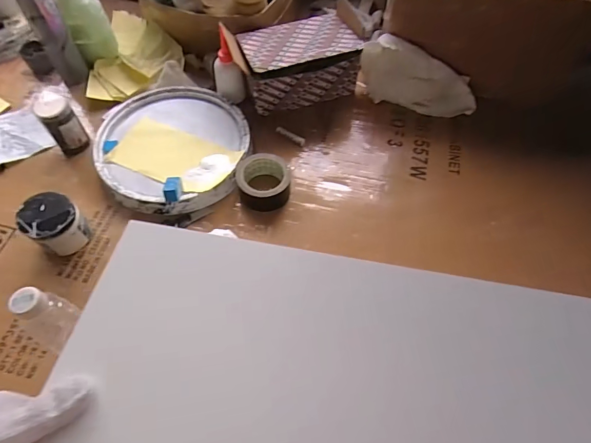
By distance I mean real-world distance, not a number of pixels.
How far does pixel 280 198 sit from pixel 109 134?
37.3cm

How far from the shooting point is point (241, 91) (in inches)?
32.78

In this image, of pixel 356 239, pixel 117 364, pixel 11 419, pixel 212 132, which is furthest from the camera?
pixel 212 132

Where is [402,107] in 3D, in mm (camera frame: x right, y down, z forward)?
(242, -257, 857)

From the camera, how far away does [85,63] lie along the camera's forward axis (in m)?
0.858

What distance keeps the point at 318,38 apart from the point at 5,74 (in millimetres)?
731

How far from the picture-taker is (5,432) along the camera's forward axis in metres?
0.235

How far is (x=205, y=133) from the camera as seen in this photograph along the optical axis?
788 mm

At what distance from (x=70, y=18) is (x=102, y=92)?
15.4 centimetres

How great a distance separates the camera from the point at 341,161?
30.88 inches

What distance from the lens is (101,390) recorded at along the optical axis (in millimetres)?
274

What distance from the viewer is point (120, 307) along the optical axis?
0.964ft

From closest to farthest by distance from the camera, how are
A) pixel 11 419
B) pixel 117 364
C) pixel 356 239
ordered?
1. pixel 11 419
2. pixel 117 364
3. pixel 356 239

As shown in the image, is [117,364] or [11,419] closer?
[11,419]

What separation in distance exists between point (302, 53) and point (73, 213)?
51.2 centimetres

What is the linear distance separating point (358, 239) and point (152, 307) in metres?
0.469

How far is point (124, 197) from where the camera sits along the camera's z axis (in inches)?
27.02

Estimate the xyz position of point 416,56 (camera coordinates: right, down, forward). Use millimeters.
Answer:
(257, -353, 808)

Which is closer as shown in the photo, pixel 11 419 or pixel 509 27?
pixel 11 419

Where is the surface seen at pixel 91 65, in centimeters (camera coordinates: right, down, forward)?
(-46.5, -35.5, 86.5)

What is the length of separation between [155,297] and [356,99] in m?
0.716

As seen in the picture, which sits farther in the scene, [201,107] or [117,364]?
[201,107]

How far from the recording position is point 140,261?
31.2 cm
